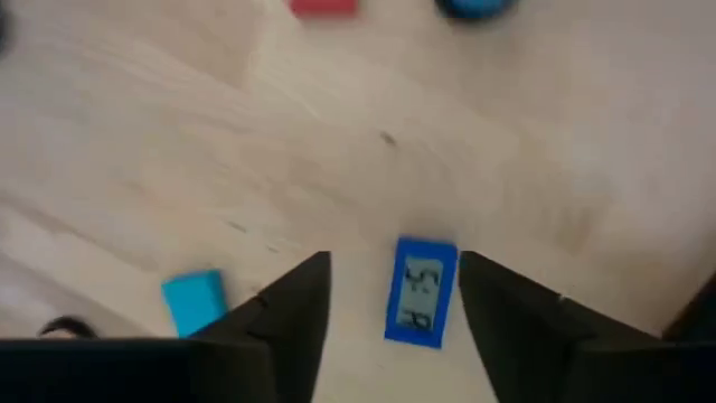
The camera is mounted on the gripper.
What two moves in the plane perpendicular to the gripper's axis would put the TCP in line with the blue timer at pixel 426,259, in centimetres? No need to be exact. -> right: 3 cm, down: 5 cm
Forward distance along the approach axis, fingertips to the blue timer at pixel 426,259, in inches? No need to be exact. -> 3 in
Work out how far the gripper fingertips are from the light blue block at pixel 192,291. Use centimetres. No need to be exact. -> 17 cm
